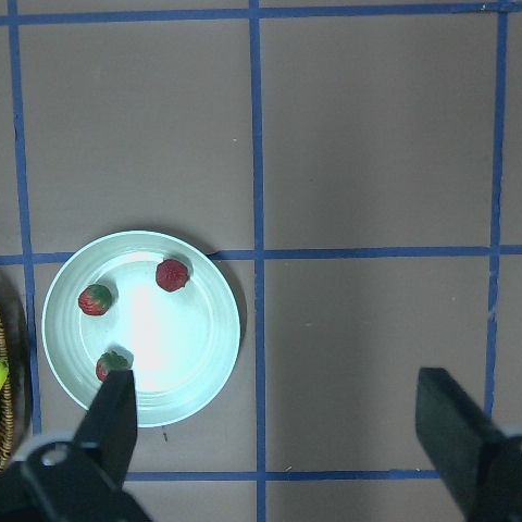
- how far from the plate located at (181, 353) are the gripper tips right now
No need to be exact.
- around 38 centimeters
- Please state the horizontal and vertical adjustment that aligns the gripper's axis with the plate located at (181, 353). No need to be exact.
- left: 8 centimeters, down: 13 centimeters
